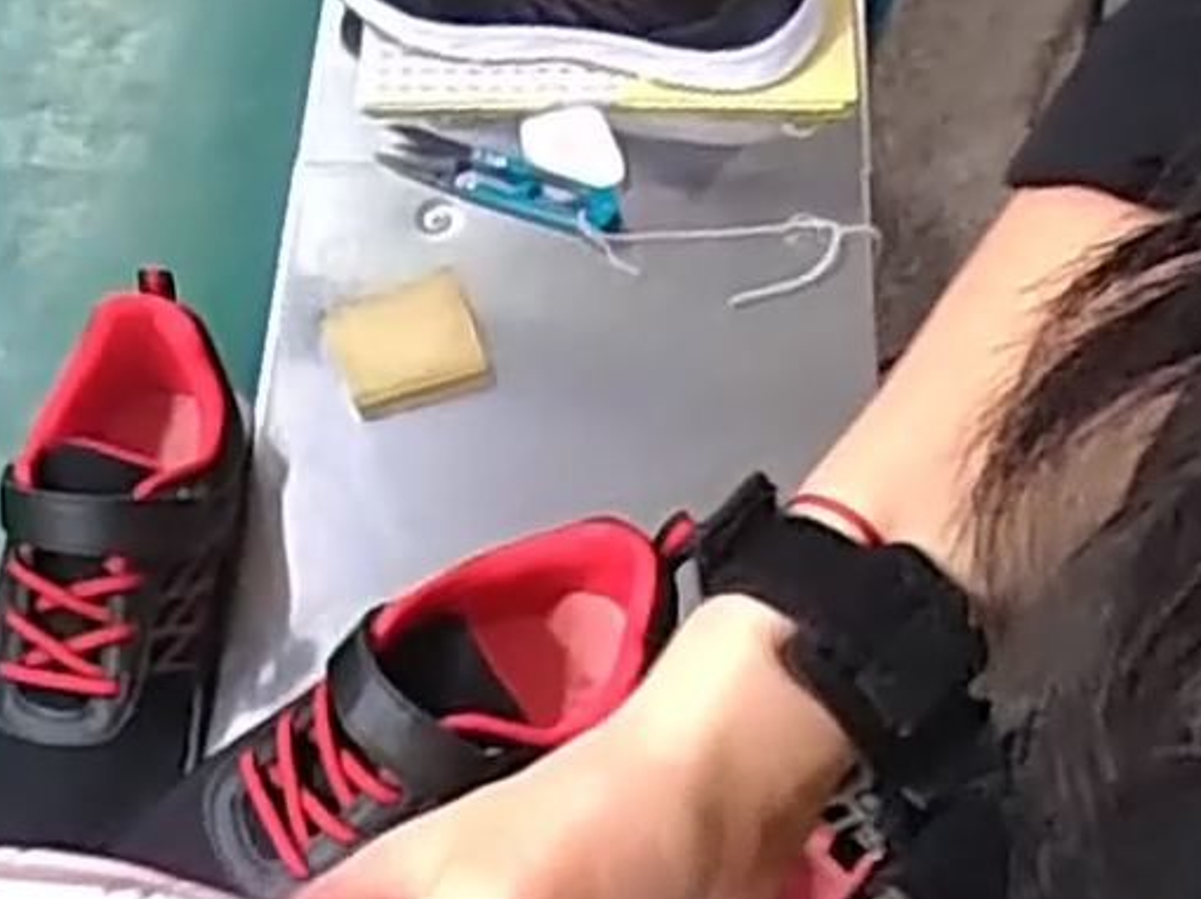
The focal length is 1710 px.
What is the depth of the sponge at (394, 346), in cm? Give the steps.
Edges: (333, 370), (478, 324)
Real size: about 6.0 cm
Size in the image = sqrt((478 - 333)^2 + (370 - 324)^2) = 152 px
Depth = focal length * real size / size in the image = 1710 * 6.0 / 152 = 67.5 cm
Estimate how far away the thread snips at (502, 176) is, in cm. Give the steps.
Edges: (385, 141), (623, 212)
Real size: about 10.4 cm
Size in the image = sqrt((623 - 385)^2 + (212 - 141)^2) = 248 px
Depth = focal length * real size / size in the image = 1710 * 10.4 / 248 = 71.7 cm
